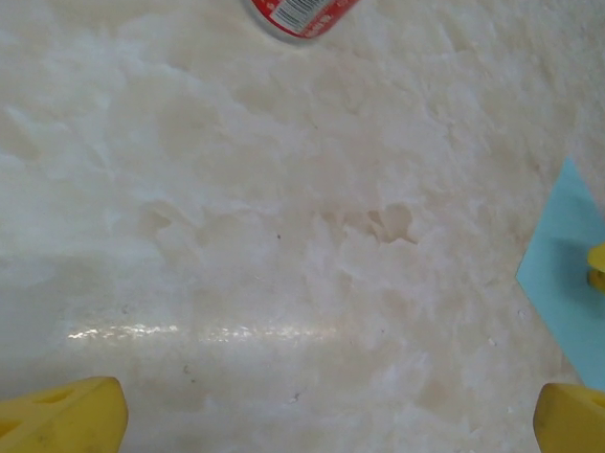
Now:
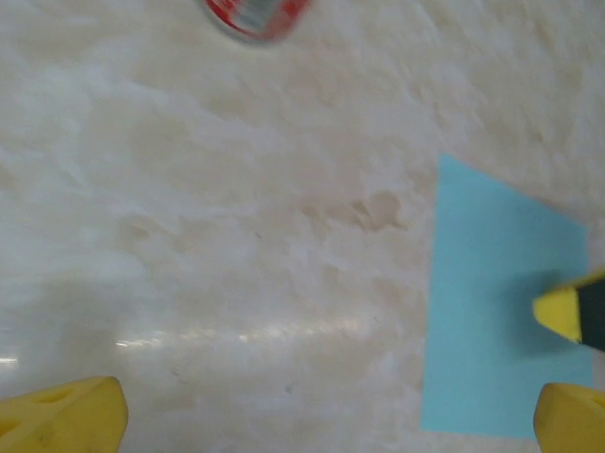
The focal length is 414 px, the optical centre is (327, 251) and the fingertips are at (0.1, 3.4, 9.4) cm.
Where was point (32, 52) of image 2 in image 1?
[67, 17]
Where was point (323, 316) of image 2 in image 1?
[334, 324]
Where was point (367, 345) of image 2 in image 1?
[373, 357]
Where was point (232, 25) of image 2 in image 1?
[270, 19]
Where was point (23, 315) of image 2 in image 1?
[40, 297]
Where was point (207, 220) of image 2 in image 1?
[230, 214]
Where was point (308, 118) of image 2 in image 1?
[333, 123]
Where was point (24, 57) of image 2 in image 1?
[58, 20]
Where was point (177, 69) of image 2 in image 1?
[211, 56]
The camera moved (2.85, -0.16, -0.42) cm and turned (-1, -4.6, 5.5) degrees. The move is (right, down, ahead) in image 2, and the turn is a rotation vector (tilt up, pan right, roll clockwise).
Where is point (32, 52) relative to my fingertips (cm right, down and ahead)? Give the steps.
In image 1: (67, 17)
Lens distortion: small
With the camera's turn undone = (67, 17) rotated by (1, 4.6, -5.5) degrees = (89, 42)
Disparity in x = 89 − 32 = 57 px
Pixels from centre = 89 − 327 = -238 px
Depth = (focal length × move right − pixels from centre × move ahead) ÷ disparity = (414 × 2.85 − (-238) × (-0.42)) ÷ 57 = (1179.9 − 99.96) ÷ 57 = 1079.94 ÷ 57 = 18.9 cm
Right of the camera ≈ -13.6 cm
Down from the camera ≈ -9.2 cm
From the fingertips = (right, down, depth) − fingertips = (-13.6, -9.2, 18.9) − (0.1, 3.4, 9.4) = (-13.7, -12.6, 9.5) cm
Between the fingers? no
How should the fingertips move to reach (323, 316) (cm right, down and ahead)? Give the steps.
In image 1: (334, 324)
Lens distortion: small
With the camera's turn undone = (334, 324) rotated by (1, 4.6, -5.5) degrees = (374, 314)
Disparity in x = 374 − 323 = 51 px
Pixels from centre = 374 − 327 = 47 px
Depth = (focal length × move right − pixels from centre × move ahead) ÷ disparity = (414 × 2.85 − 47 × (-0.42)) ÷ 51 = (1179.9 − (-19.74)) ÷ 51 = 1199.64 ÷ 51 = 23.5 cm
Right of the camera = (x − centre x) × depth ÷ focal length = (323 − 327) × 23.5 ÷ 414 = -0.2 cm
Down from the camera = (y − centre y) × depth ÷ focal length = (316 − 251) × 23.5 ÷ 414 = 3.7 cm
From the fingertips = (right, down, depth) − fingertips = (-0.2, 3.7, 23.5) − (0.1, 3.4, 9.4) = (-0.3, 0.3, 14.1) cm
Between the fingers? no
